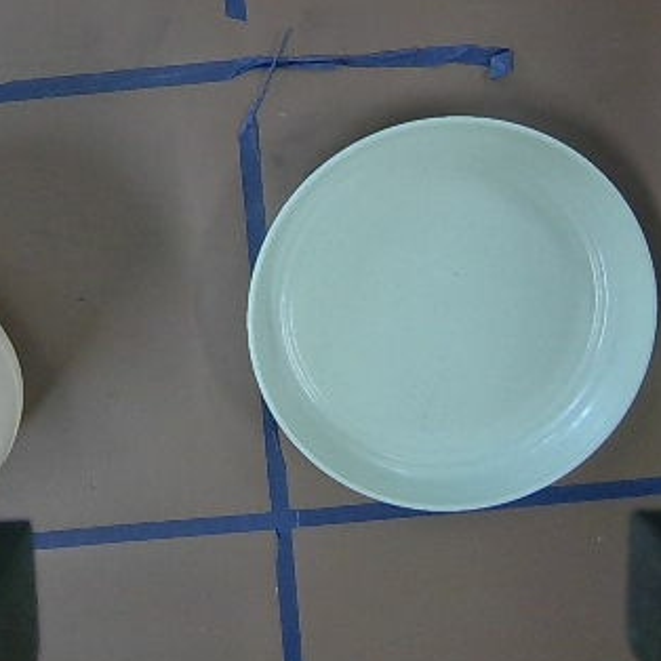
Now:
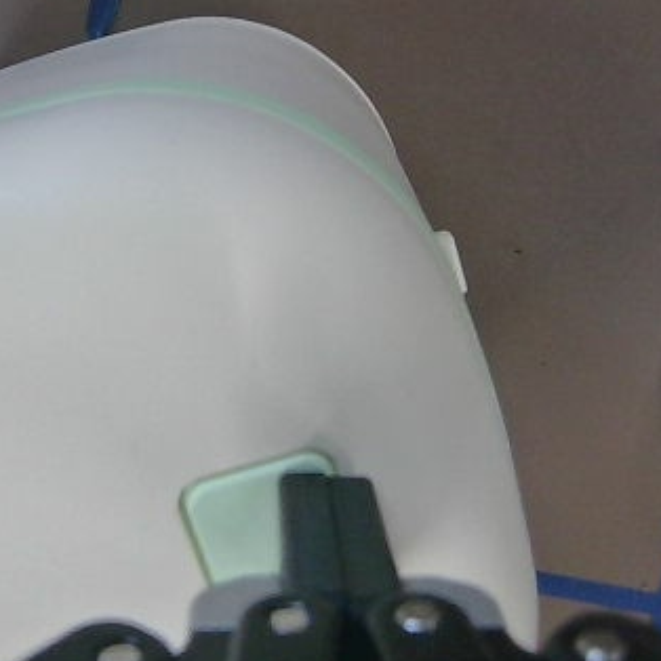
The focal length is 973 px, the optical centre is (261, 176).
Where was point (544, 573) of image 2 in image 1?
[189, 520]
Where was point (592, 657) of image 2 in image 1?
on the gripper
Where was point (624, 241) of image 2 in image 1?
[144, 273]
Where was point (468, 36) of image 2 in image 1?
out of view
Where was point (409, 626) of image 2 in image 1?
on the gripper
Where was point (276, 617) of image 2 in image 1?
on the gripper
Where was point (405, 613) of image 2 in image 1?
on the gripper
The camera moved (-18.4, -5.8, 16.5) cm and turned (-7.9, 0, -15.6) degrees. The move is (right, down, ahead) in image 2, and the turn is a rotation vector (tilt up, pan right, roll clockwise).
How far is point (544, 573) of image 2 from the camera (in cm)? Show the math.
In image 1: (189, 520)
Lens distortion: small
Without the rotation = (189, 520) rotated by (7.9, 0, 15.6) degrees = (123, 346)
Disparity in x = 123 - 544 = -421 px
Pixels from centre = 123 - 261 = -138 px
Depth = (focal length * move right - pixels from centre * move ahead) / disparity = (973 * (-18.4) - (-138) * 16.5) / (-421) = (-17903.2 - (-2277)) / (-421) = -15626.2 / (-421) = 37.1 cm
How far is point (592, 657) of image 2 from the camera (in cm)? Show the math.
In image 1: it moves with the camera, so can't triangulate
Estimated depth ≈ 10.3 cm
